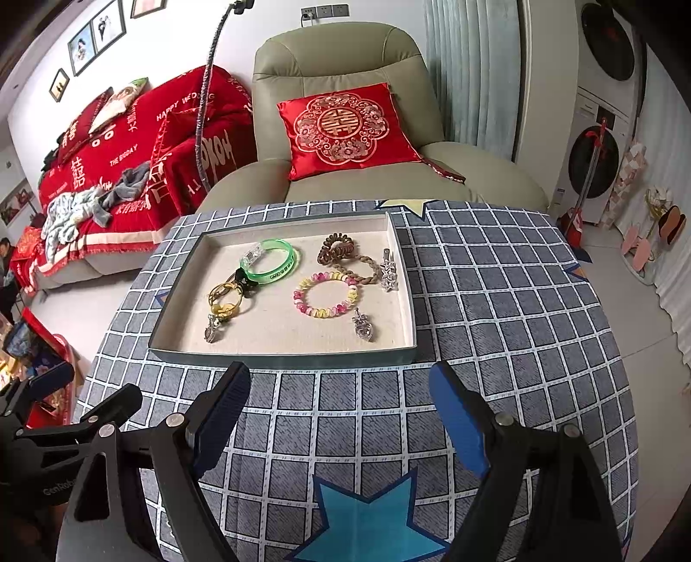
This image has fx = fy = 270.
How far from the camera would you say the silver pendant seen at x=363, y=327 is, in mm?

Approximately 271 millimetres

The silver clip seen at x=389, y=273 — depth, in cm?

Approximately 31.3 centimetres

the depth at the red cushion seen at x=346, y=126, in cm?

Approximately 72.7 centimetres

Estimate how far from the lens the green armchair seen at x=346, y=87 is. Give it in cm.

Approximately 79.6 centimetres

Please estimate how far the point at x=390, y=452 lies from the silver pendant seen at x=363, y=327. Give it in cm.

Approximately 12.8 centimetres

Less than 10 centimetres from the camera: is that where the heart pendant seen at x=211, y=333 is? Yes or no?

No

